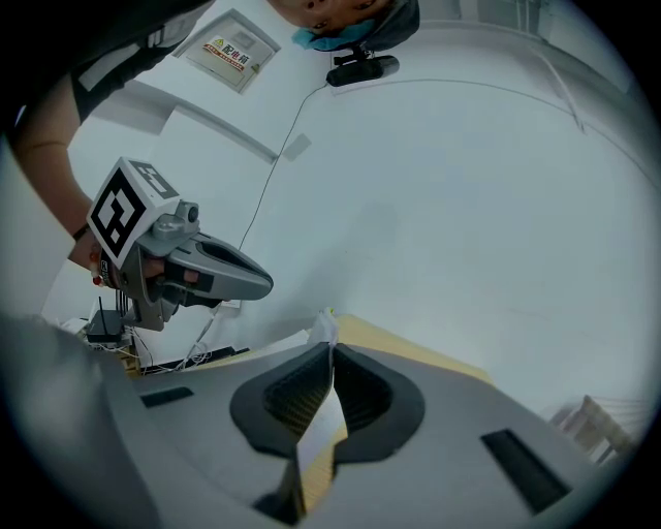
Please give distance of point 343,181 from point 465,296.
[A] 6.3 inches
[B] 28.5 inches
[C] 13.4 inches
[B]
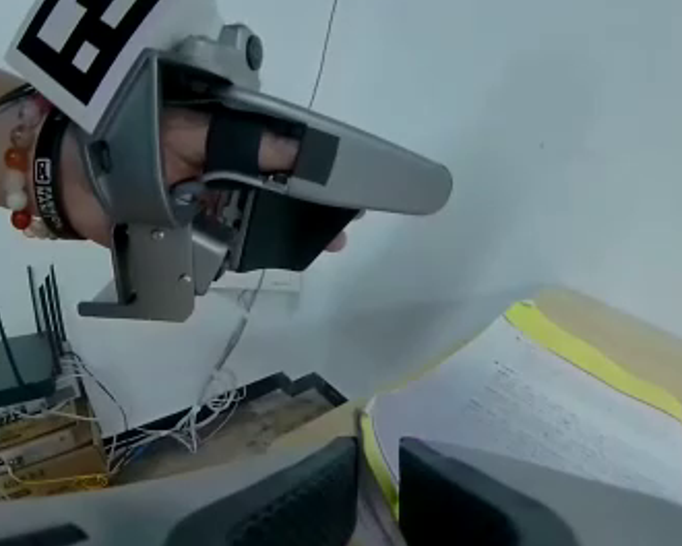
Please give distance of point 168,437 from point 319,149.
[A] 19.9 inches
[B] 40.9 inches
[B]
